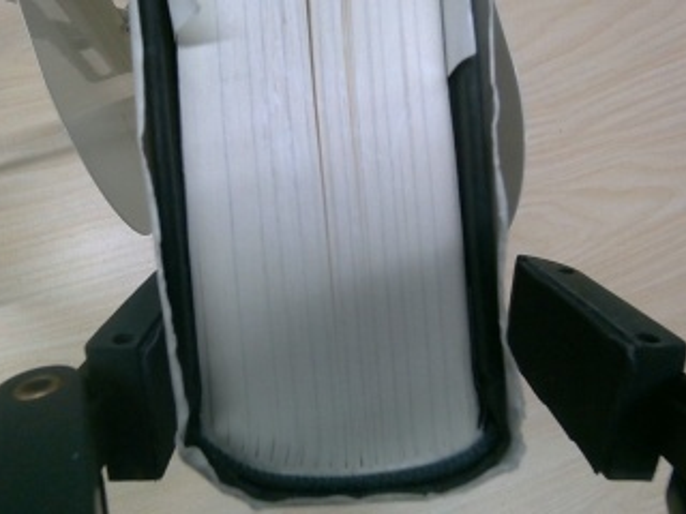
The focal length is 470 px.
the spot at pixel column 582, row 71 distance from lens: 307 millimetres
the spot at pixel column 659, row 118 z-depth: 314 millimetres
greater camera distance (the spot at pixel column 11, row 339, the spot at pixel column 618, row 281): the spot at pixel column 618, row 281
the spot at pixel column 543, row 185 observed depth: 295 millimetres
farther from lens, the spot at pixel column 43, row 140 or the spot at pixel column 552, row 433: the spot at pixel column 552, row 433
